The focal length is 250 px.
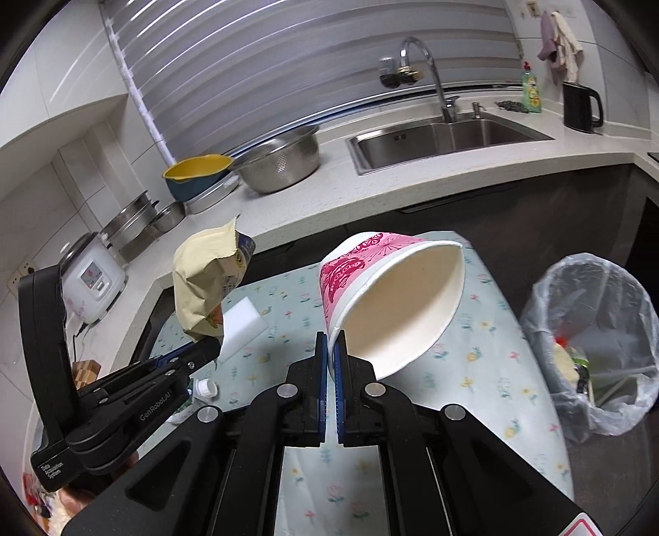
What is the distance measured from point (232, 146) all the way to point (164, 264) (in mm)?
600

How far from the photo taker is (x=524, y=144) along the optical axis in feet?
1.371

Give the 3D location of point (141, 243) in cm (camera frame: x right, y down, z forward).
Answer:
(-77.2, -13.9, 82.4)

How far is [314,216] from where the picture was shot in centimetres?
46.5

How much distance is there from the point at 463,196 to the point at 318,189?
311 millimetres

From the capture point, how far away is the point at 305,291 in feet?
1.383

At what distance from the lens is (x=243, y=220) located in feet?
1.891

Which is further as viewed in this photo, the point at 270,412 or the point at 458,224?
the point at 458,224

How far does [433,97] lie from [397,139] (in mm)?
272

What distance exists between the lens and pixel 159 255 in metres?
0.686

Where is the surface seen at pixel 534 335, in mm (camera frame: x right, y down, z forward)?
(240, 68, 225)

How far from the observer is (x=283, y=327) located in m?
0.380

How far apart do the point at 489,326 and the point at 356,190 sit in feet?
1.140

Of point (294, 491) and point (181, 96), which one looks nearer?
point (294, 491)

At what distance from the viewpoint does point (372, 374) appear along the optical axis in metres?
0.093

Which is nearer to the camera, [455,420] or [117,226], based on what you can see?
[455,420]

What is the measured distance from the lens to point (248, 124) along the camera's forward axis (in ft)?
2.798
